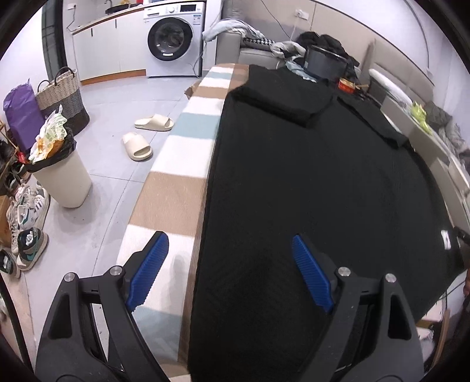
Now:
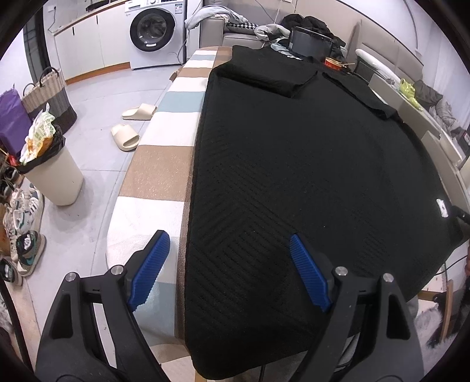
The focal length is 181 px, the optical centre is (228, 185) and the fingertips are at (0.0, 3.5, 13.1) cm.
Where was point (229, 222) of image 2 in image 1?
[238, 256]
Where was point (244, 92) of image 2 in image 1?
[259, 119]
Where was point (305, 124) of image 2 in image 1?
[318, 156]
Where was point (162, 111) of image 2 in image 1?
[177, 135]
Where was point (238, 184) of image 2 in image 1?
[249, 218]
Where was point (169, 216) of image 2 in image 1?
[179, 246]
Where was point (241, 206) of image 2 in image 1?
[251, 240]
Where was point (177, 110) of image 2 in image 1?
[192, 135]
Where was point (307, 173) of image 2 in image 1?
[316, 208]
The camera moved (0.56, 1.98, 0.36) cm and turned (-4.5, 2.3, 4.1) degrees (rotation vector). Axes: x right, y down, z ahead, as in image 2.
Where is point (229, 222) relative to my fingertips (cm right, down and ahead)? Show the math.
Same point in image 1: (238, 256)
Lens distortion: too large to triangulate
Depth by eye ~ 13.9 cm
Right of the camera = (x - centre x) * depth / focal length = (229 - 228) * 13.9 / 181 = 0.1 cm
Down from the camera = (y - centre y) * depth / focal length = (222 - 185) * 13.9 / 181 = 2.8 cm
From the fingertips = (right, down, depth) - fingertips = (0.1, 2.8, 13.9) - (0.0, 3.5, 13.1) = (0.1, -0.7, 0.8) cm
Between the fingers? maybe
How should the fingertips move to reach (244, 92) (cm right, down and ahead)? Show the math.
Same point in image 1: (259, 119)
Lens distortion: too large to triangulate
Depth by eye ~ 27.2 cm
Right of the camera ~ 2.7 cm
Down from the camera ~ -15.5 cm
From the fingertips = (right, down, depth) - fingertips = (2.7, -15.5, 27.2) - (0.0, 3.5, 13.1) = (2.7, -19.0, 14.1) cm
Between the fingers? no
